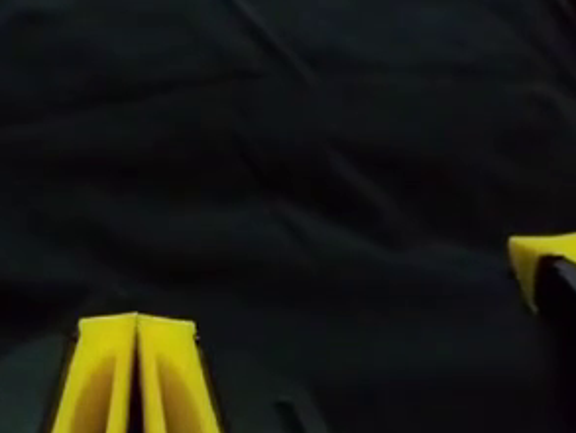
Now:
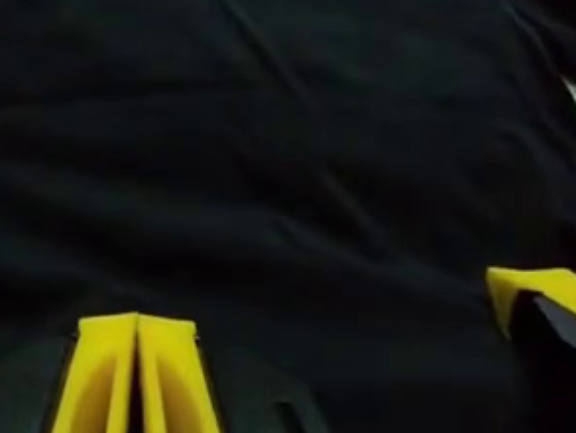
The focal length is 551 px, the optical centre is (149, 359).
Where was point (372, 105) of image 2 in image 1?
[385, 81]
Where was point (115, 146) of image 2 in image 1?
[121, 152]
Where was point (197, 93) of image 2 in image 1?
[201, 90]
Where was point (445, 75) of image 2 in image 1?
[462, 43]
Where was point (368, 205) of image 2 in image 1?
[386, 185]
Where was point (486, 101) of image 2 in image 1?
[508, 64]
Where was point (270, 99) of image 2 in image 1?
[276, 87]
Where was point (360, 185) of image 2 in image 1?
[376, 165]
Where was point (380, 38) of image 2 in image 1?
[390, 12]
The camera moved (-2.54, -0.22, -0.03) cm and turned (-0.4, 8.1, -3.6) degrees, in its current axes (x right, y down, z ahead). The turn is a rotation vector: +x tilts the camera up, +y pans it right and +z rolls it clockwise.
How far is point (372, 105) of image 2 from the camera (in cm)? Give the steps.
Match in image 1: (385, 81)
Lens distortion: too large to triangulate
Depth ≈ 26.5 cm
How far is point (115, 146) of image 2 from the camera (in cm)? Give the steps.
Match in image 1: (121, 152)
Lens distortion: too large to triangulate
Depth ≈ 23.9 cm
